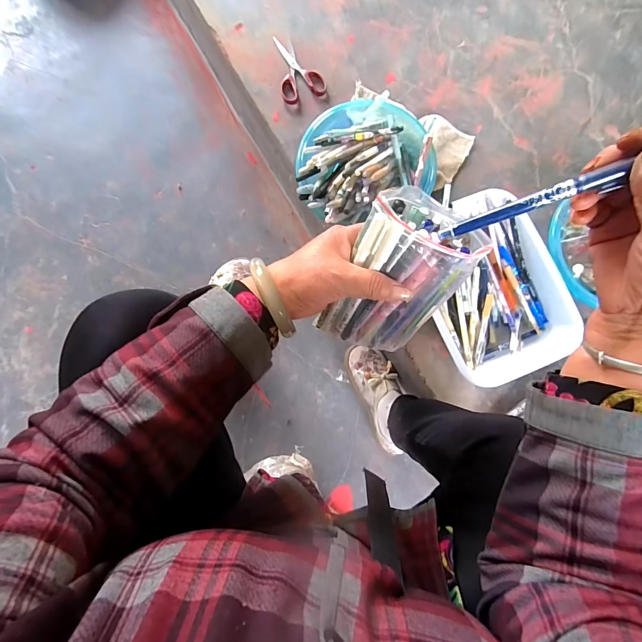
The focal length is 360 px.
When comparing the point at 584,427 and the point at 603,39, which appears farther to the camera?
the point at 603,39

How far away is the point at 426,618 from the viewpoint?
0.227 meters

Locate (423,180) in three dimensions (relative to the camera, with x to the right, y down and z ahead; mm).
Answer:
(166, -227, 588)

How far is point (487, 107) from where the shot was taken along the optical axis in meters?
0.706

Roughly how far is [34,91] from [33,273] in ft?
1.469

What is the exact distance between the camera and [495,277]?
597mm

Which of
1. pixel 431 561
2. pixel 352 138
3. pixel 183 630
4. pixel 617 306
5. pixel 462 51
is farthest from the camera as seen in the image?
pixel 462 51

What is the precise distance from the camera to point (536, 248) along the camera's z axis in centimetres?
59.7

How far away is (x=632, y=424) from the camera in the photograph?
234 millimetres

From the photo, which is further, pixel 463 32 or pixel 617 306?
pixel 463 32

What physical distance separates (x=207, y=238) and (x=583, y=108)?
814mm

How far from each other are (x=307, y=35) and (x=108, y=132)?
1.670 feet

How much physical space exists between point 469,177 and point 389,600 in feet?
2.208

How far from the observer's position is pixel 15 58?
859 mm

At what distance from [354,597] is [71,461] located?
19.9cm

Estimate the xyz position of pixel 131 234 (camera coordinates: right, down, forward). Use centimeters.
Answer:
(-42.2, -19.2, 80.9)

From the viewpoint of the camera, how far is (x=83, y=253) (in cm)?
79.8

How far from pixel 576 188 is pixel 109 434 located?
0.347 m

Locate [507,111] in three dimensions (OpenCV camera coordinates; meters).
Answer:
(0.361, -0.407, 0.706)

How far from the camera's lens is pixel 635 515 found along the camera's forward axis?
23.9 cm

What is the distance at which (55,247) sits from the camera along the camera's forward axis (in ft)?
2.610

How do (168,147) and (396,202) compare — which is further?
(168,147)

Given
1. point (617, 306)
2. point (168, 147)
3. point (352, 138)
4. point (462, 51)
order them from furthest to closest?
point (168, 147)
point (462, 51)
point (352, 138)
point (617, 306)
